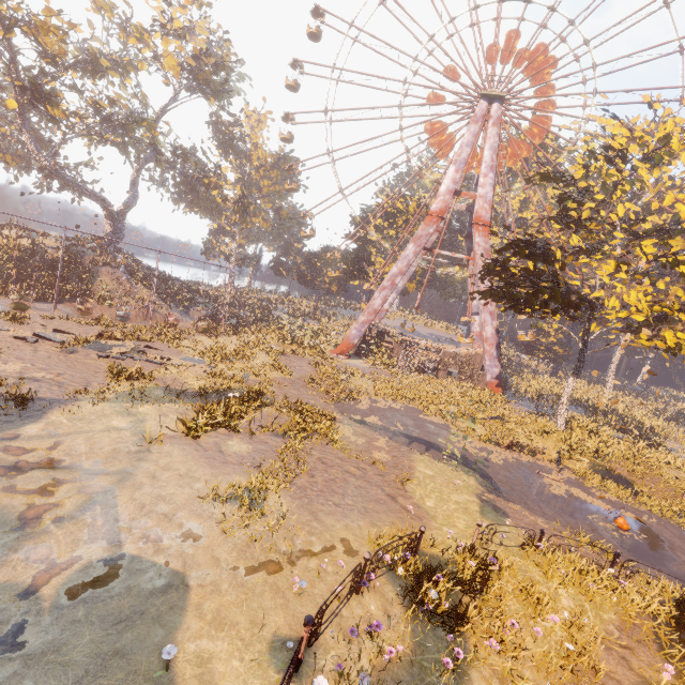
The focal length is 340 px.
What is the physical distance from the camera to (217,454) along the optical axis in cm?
1112

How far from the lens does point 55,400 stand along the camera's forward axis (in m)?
11.7

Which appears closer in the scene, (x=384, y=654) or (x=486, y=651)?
(x=384, y=654)

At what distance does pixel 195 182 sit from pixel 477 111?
3659 centimetres

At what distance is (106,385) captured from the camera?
46.8 ft

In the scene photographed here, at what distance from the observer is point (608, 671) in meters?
6.65

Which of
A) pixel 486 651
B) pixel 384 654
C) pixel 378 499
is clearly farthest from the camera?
pixel 378 499

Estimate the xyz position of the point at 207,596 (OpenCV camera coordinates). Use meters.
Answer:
(-2.54, 4.76, 6.41)

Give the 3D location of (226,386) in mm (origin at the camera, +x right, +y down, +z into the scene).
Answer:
(-5695, 2178, 16797)

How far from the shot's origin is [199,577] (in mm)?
6773

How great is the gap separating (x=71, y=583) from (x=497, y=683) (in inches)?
309

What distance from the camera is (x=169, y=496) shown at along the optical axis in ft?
28.7

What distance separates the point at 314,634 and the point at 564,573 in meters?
6.88

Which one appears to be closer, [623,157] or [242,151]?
[623,157]

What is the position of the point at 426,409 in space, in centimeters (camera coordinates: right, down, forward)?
(602, 479, 2455)

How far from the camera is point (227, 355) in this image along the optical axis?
75.0 ft

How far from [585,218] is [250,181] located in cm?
4805

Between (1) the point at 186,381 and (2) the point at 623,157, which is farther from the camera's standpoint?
(2) the point at 623,157

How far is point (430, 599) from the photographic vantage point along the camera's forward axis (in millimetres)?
7160

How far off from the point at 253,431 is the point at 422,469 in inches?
270

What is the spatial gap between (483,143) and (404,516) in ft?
126

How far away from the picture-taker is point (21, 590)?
574 centimetres

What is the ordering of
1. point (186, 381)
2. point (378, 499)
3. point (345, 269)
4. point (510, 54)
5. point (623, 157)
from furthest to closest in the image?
point (345, 269) → point (510, 54) → point (623, 157) → point (186, 381) → point (378, 499)
